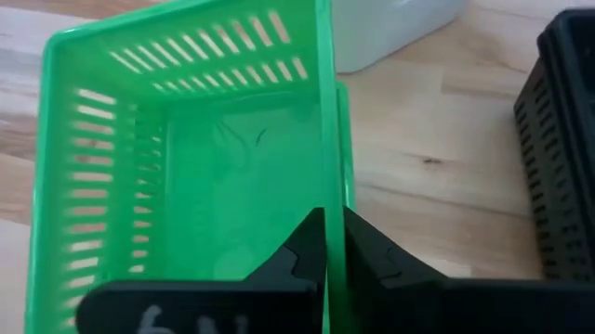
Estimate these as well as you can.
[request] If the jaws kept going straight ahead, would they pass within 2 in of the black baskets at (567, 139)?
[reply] no
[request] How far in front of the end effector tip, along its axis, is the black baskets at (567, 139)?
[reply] ~4.4 cm
